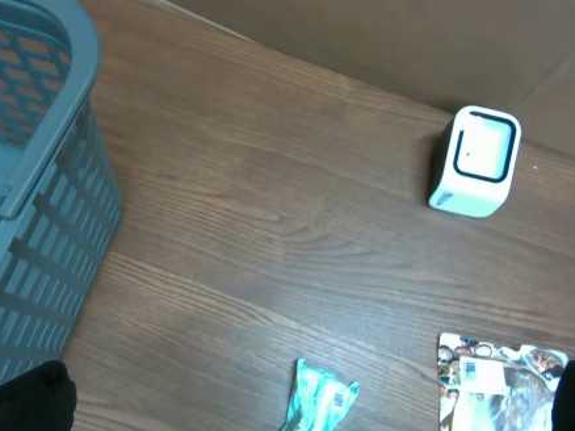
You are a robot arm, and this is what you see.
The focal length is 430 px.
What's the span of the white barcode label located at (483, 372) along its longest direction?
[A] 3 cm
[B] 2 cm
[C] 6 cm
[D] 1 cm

[C] 6 cm

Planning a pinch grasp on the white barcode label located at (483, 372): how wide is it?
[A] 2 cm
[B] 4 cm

[B] 4 cm

